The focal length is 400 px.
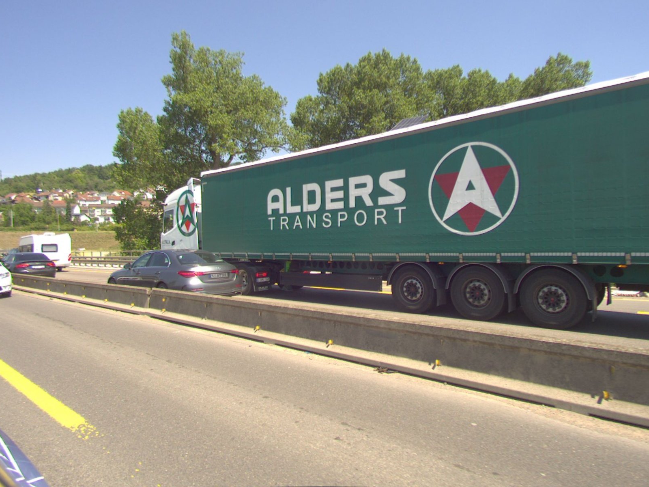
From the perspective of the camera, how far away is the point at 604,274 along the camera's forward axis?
6.70 metres

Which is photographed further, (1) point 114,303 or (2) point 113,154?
(2) point 113,154

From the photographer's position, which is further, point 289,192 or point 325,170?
point 289,192

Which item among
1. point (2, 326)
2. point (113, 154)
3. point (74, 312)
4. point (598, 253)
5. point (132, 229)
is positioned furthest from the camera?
point (132, 229)

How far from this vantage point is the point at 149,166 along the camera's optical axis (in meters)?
45.8

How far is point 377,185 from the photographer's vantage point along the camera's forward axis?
915cm

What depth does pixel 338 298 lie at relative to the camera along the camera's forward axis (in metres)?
11.4

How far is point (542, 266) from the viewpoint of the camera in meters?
7.42

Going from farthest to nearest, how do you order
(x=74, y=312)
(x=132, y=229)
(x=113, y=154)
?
(x=132, y=229) → (x=113, y=154) → (x=74, y=312)

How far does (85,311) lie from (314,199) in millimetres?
6179

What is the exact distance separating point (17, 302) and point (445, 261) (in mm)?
12325

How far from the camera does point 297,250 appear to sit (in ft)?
35.5

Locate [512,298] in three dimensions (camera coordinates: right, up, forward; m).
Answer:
(3.40, -0.96, 7.33)

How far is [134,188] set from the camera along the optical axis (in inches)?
1814

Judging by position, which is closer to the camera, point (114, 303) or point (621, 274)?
point (621, 274)

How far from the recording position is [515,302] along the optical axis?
24.0 ft

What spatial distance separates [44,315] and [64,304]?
211cm

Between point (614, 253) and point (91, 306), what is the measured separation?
1154 cm

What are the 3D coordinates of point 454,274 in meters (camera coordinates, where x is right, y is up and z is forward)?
(2.74, -0.64, 8.50)

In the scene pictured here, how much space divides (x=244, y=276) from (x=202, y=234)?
17.8 ft

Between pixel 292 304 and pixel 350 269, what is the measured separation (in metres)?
2.43

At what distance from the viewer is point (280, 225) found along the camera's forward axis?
1123 centimetres

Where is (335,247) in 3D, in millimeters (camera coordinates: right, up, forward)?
(279, -90, 10012)
